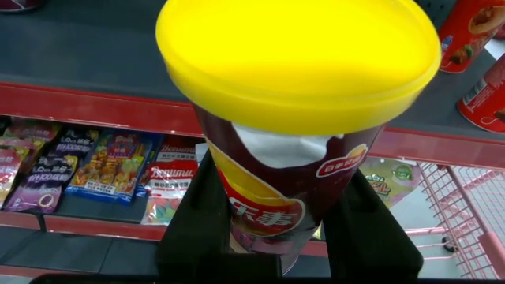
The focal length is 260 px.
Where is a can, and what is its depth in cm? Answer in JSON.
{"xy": [476, 20], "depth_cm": 36.0}
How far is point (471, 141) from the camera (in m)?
0.32
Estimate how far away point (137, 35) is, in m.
0.39
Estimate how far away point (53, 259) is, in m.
0.93
